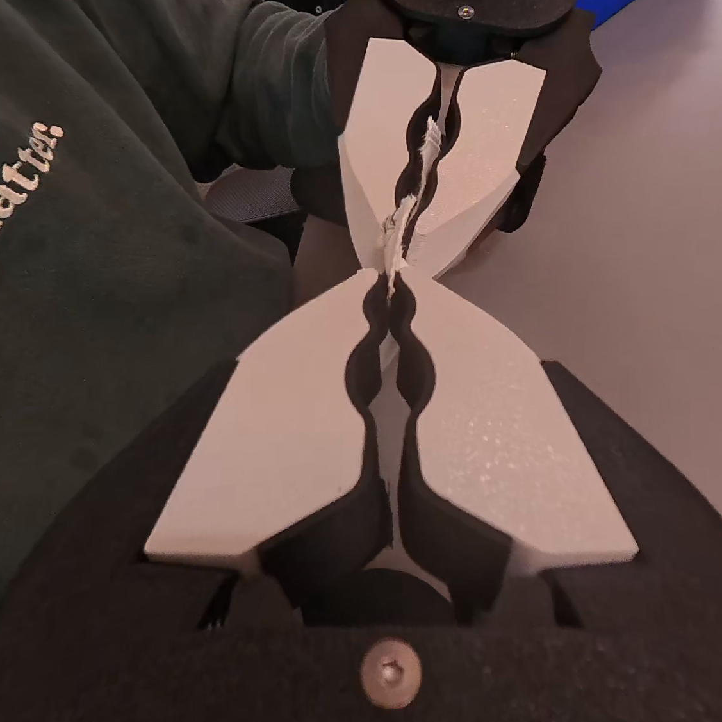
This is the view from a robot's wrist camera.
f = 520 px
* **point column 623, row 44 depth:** 41.0 cm.
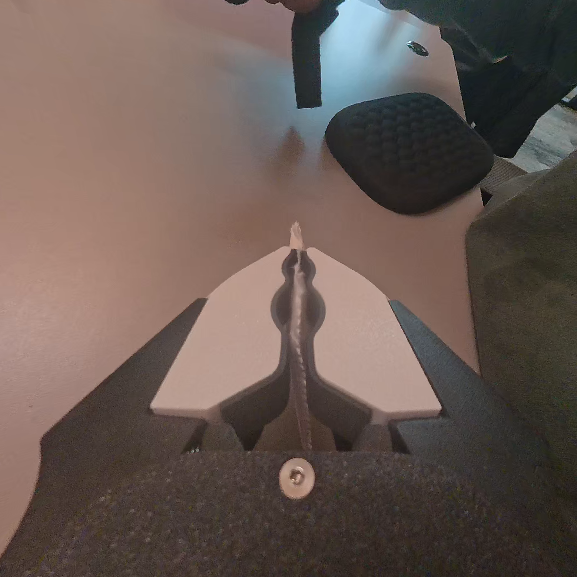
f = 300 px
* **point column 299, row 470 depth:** 5.3 cm.
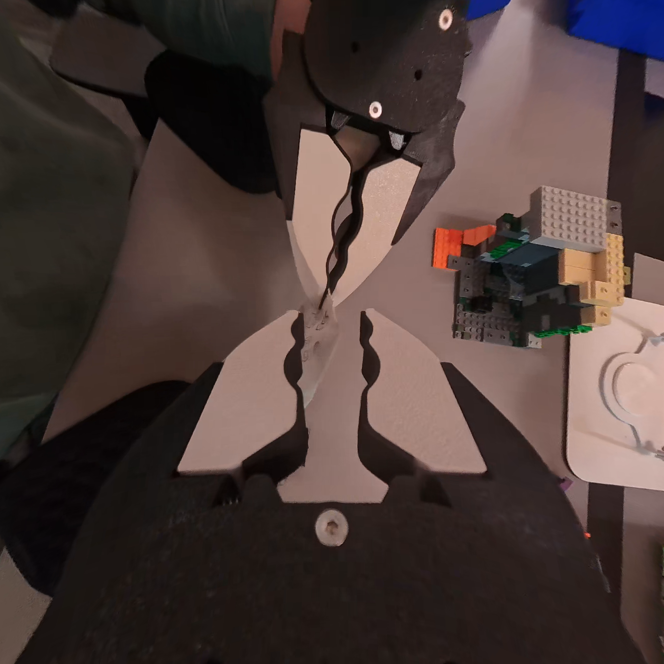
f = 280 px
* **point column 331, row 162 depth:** 13.6 cm.
